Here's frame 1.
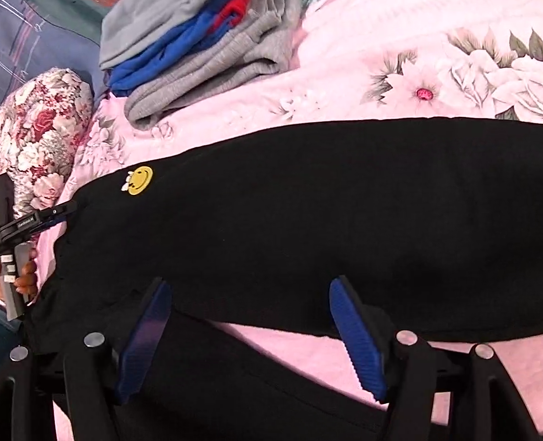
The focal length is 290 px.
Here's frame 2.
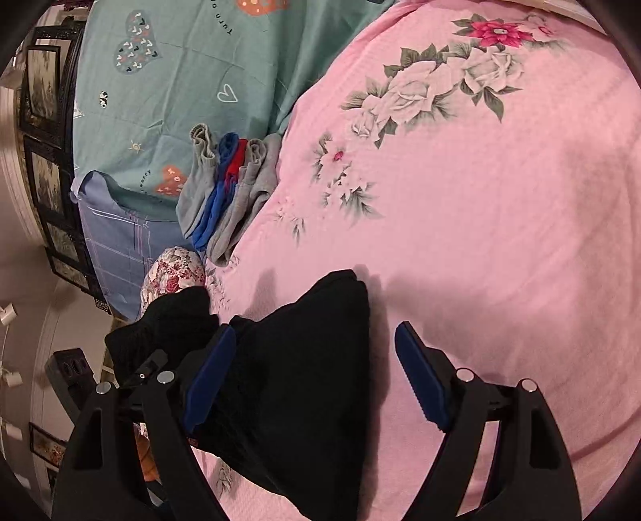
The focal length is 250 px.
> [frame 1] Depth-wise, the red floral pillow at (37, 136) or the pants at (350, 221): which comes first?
the pants
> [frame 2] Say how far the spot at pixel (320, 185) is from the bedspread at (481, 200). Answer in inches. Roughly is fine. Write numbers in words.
eight inches
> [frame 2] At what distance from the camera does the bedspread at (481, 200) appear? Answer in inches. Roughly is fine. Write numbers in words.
five inches
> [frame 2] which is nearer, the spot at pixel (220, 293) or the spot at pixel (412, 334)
the spot at pixel (412, 334)
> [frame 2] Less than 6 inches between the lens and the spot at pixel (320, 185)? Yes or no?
no
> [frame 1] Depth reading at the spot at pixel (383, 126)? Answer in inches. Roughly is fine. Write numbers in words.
eight inches
